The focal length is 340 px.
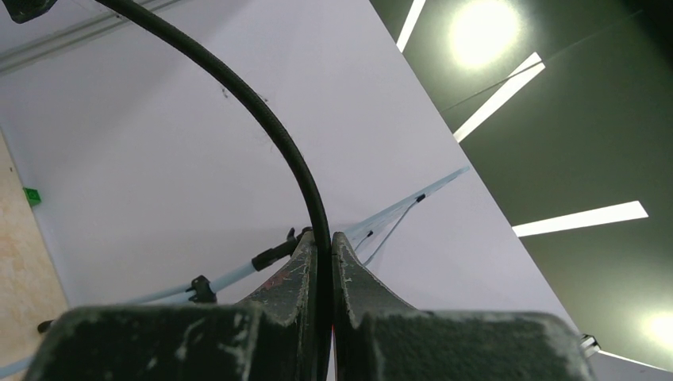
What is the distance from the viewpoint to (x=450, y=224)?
0.802 m

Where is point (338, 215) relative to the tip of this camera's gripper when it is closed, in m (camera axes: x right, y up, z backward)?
(0.008, -0.032, -0.653)

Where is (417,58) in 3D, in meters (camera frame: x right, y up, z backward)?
(0.430, 0.714, -1.815)

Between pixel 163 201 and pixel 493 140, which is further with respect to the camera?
pixel 493 140

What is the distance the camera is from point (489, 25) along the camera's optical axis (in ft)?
6.117

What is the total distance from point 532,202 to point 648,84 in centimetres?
96.4

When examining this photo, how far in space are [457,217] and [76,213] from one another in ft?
2.857

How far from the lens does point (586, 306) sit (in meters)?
1.585

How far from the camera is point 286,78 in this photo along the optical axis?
2.838 feet

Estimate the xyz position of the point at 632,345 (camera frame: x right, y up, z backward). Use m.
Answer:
(1.352, -0.698, -1.554)

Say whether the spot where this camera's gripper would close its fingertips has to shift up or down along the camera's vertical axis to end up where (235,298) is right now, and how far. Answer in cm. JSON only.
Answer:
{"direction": "down", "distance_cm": 20.9}

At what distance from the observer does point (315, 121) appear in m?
0.846

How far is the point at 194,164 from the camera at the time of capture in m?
0.805

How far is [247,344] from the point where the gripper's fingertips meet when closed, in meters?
0.117

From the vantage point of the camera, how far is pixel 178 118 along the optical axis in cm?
82.5

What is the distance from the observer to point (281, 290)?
86 millimetres

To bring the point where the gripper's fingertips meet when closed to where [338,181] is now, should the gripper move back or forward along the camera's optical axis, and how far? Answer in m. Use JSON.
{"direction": "forward", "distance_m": 0.670}

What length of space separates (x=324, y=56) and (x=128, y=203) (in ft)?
1.939

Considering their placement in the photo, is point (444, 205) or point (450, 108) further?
point (450, 108)

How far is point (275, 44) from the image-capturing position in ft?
2.896

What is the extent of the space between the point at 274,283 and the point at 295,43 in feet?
2.958

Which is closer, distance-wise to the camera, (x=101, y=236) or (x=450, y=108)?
(x=101, y=236)

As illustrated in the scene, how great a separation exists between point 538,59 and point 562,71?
14.2cm

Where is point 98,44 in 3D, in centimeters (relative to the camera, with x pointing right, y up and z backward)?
(-59.7, 37.1, -85.0)

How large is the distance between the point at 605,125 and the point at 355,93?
1630 mm
